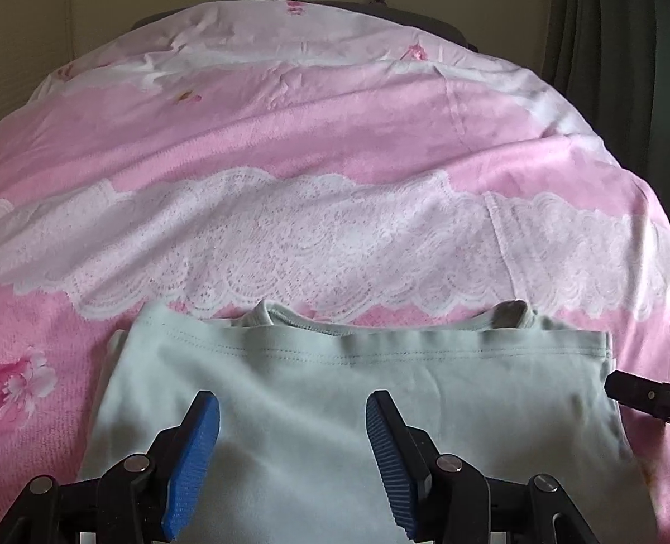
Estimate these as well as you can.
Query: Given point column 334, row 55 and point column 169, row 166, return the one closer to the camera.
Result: point column 169, row 166
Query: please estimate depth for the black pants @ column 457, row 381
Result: not in the image
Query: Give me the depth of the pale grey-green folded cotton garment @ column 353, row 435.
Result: 14.9 cm
